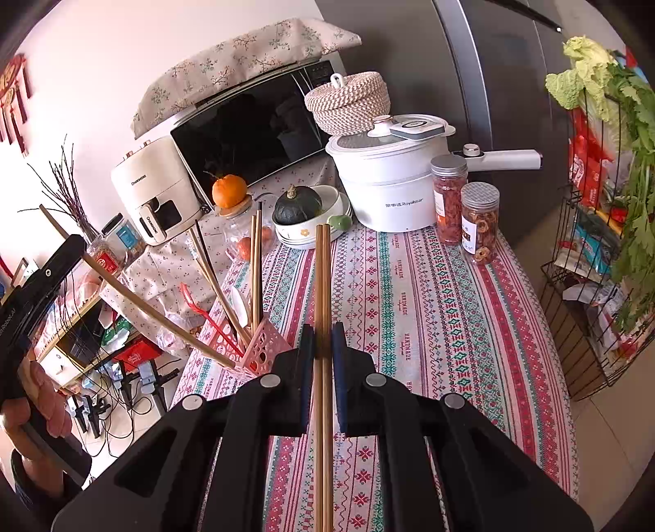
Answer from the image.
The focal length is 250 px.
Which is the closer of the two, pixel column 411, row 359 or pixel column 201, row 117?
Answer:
pixel column 411, row 359
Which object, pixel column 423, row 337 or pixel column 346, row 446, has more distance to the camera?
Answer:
pixel column 423, row 337
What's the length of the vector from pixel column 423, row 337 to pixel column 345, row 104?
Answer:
about 15.6 inches
